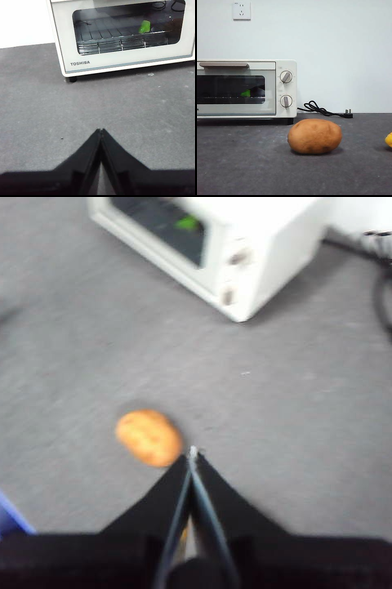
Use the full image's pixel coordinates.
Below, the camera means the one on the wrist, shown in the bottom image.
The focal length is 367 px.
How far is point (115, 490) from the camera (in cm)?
48.6
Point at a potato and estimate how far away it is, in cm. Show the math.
Position in the image: (147, 437)
Opposite edges: (132, 454), (167, 419)
Apparent size = √((167 − 132)² + (454 − 419)²) = 49 px
True size ≈ 6.5 cm
Depth = focal length × true size / apparent size = 367 × 6.5 / 49 = 48.7 cm
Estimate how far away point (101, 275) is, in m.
0.656
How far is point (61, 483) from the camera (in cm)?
48.3
